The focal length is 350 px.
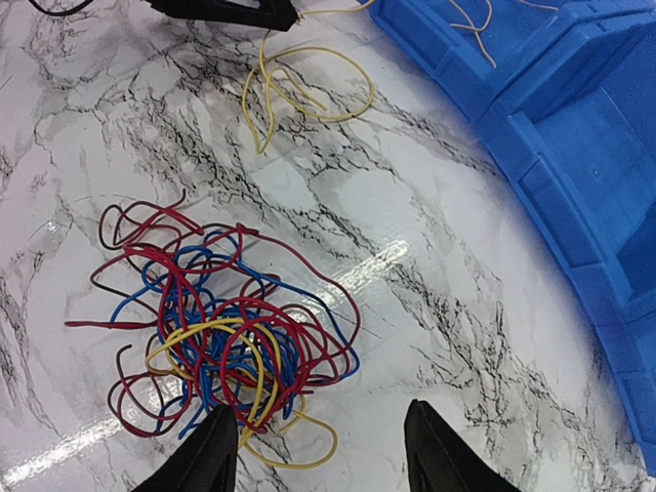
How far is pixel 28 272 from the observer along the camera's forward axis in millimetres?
183

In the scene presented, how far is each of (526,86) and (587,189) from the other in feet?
0.43

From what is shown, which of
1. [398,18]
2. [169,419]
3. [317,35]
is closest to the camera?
[169,419]

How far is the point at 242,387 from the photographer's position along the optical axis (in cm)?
17.3

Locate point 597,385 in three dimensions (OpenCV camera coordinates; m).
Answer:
(0.202, 0.103, 0.188)

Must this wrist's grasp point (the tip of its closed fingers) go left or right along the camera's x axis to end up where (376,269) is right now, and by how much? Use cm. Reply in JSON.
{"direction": "right", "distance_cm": 3.1}

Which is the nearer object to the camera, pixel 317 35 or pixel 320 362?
pixel 320 362

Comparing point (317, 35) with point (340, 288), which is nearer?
point (340, 288)

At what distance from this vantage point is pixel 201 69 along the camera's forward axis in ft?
0.76

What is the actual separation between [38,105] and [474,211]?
35.2cm

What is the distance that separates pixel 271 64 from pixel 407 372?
22.6 centimetres

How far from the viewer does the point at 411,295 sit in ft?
0.65

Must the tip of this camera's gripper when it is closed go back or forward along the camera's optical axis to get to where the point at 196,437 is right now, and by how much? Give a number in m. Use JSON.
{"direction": "back", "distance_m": 0.021}

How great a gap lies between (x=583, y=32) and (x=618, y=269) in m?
0.13

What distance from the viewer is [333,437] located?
0.17 metres

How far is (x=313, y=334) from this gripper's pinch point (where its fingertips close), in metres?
0.09

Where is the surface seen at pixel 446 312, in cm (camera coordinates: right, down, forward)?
(7.4, 4.0, 19.6)

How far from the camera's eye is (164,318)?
17.1cm

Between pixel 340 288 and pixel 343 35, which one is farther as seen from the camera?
pixel 343 35

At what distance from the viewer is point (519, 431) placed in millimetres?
178

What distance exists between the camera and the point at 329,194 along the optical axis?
21.0 centimetres

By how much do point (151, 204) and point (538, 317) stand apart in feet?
0.85

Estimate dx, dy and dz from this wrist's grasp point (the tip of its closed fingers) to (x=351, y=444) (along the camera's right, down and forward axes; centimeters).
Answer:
(1.6, 5.8, 7.9)

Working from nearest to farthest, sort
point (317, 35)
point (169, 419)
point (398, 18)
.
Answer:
1. point (169, 419)
2. point (398, 18)
3. point (317, 35)

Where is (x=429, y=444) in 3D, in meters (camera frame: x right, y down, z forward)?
(0.027, 0.049, 0.075)

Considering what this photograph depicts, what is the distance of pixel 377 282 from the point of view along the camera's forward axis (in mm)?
198

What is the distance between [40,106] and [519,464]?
0.45 meters
